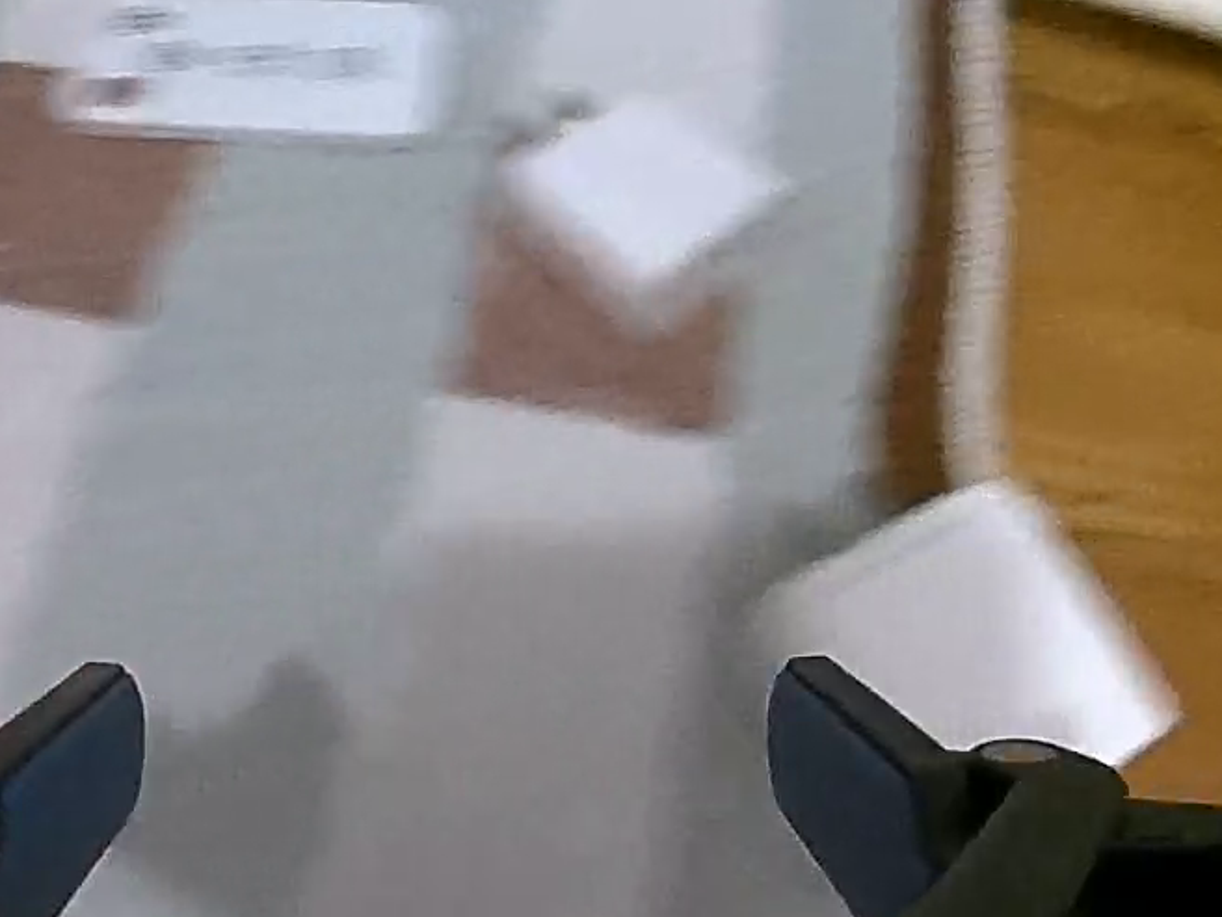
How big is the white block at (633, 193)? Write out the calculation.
Physical size ~ 4.3 cm
Edges: (558, 132), (722, 266)
Size in pixels = sqrt((722 - 558)**2 + (266 - 132)**2) = 212 px
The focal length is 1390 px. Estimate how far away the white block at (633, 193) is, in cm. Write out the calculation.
Depth = focal length * physical size / size in pixels = 1390 * 4.3 / 212 = 28.2 cm
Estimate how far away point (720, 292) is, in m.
0.281
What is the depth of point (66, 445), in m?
0.256
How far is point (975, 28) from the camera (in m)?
0.308
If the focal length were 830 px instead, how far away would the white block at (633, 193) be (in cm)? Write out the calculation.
Depth = focal length * physical size / size in pixels = 830 * 4.3 / 212 = 16.8 cm
